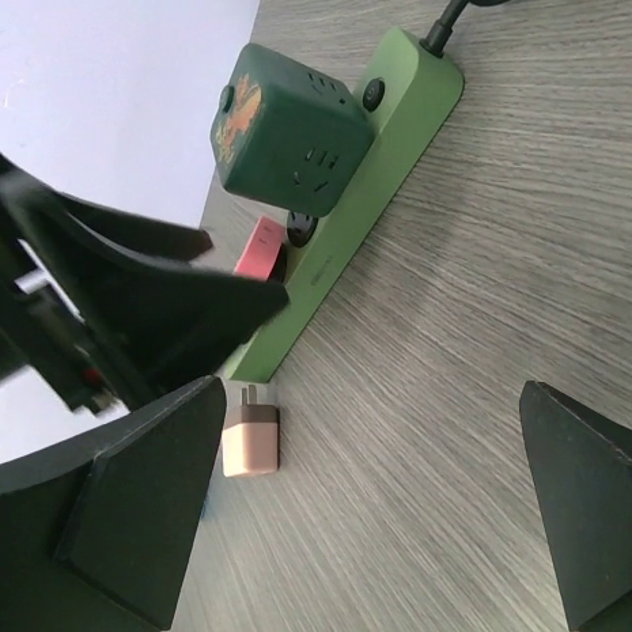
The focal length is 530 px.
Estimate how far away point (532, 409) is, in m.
0.137
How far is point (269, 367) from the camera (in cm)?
37.1
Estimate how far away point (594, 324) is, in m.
0.182
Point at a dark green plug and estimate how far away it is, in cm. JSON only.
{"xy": [291, 132], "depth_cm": 23.5}
